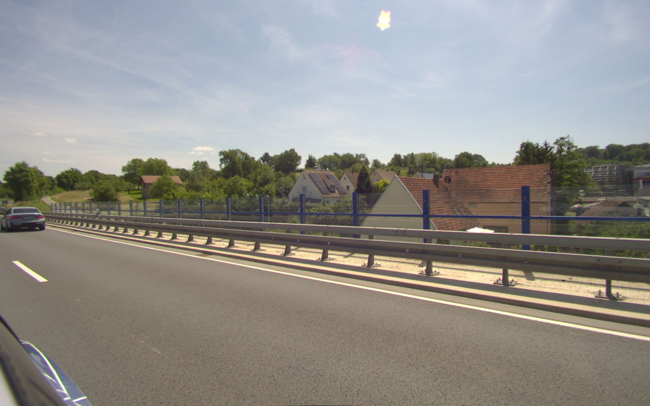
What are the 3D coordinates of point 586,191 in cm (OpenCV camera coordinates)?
(5301, -207, 6725)

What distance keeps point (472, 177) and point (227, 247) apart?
172 feet

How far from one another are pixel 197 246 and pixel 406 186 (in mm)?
26289

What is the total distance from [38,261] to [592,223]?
4399 centimetres

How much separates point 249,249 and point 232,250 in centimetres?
50

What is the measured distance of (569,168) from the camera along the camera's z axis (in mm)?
68552

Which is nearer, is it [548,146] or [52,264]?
[52,264]

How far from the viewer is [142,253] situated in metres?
10.4

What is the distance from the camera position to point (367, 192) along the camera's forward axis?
215 ft

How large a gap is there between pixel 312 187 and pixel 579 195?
56.1m

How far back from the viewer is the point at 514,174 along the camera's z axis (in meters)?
51.2

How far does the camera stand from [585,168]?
226 feet

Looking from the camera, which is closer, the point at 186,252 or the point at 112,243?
the point at 186,252

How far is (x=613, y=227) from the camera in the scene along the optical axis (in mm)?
33068

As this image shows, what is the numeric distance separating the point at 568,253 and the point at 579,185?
78.8 metres

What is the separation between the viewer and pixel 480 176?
54.3 metres

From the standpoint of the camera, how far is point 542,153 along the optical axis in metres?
57.4

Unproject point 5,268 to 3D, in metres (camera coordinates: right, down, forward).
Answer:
(-7.60, 1.56, 8.16)

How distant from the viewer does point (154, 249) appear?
11397 mm

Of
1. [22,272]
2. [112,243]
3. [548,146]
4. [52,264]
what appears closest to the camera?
[22,272]

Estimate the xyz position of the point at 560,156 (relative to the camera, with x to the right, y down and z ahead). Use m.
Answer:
(49.78, -9.14, 70.02)

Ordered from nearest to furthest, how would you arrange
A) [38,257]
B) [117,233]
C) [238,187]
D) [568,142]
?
[38,257]
[117,233]
[238,187]
[568,142]

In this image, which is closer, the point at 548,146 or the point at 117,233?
the point at 117,233
